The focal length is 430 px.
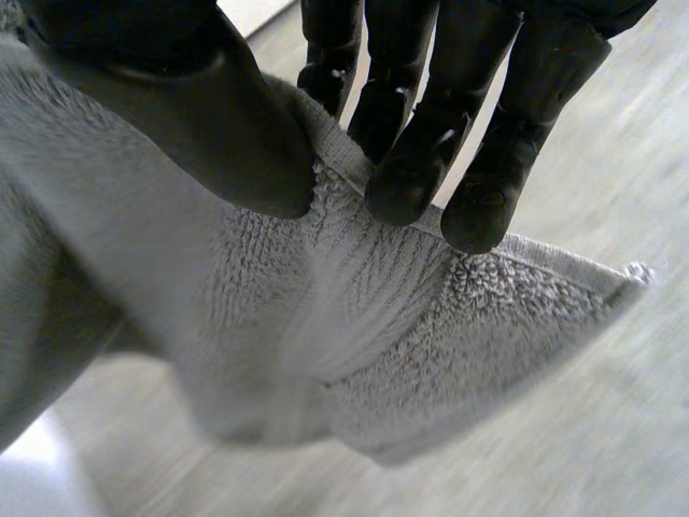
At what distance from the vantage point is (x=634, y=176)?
563 millimetres

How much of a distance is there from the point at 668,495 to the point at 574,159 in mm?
414

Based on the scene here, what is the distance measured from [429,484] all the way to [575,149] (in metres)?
0.488

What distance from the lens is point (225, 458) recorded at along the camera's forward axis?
0.526 metres

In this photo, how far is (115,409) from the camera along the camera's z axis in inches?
22.89

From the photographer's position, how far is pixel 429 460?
482 mm

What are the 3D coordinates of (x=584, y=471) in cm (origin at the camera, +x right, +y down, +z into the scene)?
(26.0, 23.1, 44.9)

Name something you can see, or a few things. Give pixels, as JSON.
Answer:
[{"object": "towel", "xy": [432, 354]}]

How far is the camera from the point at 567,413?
0.475 meters

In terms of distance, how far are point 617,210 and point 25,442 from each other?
807mm

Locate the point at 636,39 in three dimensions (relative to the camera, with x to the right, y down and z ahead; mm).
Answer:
(459, -335, 652)

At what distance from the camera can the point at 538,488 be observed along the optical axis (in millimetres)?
451

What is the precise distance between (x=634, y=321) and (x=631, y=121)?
29.3cm

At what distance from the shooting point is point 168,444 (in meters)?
0.548

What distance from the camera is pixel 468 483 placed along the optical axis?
46.6 cm
